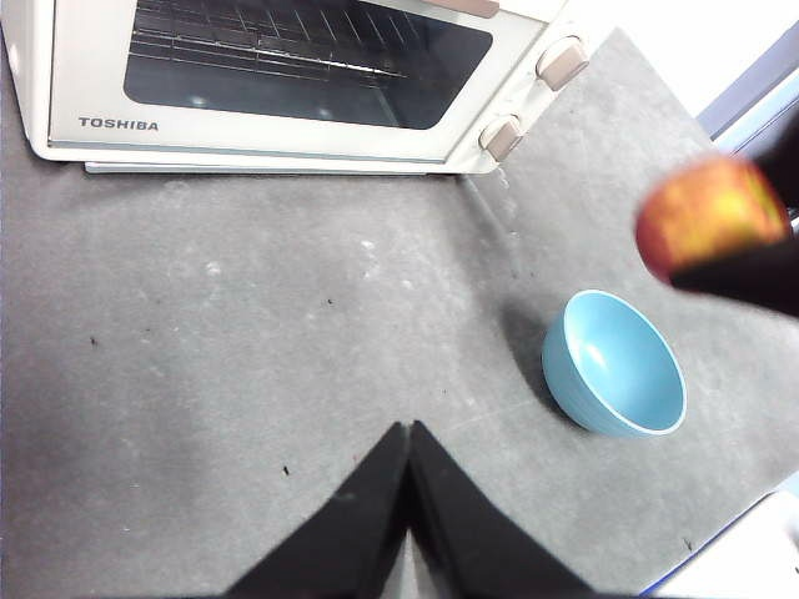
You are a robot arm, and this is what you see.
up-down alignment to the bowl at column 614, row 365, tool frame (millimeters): 153 down
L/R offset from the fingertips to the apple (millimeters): 109 right
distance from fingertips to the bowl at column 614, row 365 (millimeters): 407
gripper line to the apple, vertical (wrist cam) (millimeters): 24 up
